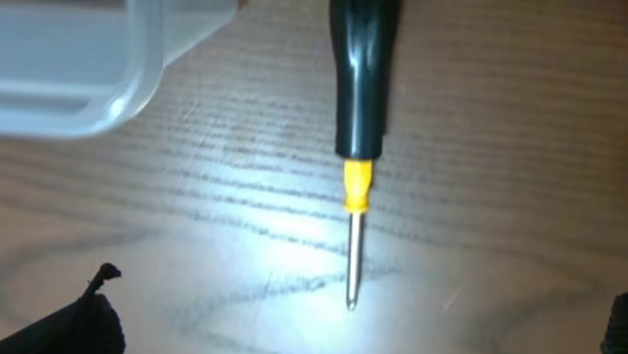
Checking: how far is the surface at 298,296 from my camera right now? 9.3 inches
In terms of distance to the camera, which is greater: the surface at 307,342 or the surface at 578,124? The surface at 307,342
Camera distance of the surface at 345,195? 8.3 inches
How far away does the surface at 447,115 sit from the point where this was shot? 7.6 inches
Tell me the distance from the viewpoint to the surface at 520,144. 7.6 inches
Can you tell how far the surface at 545,68 is from the camera? 7.1 inches
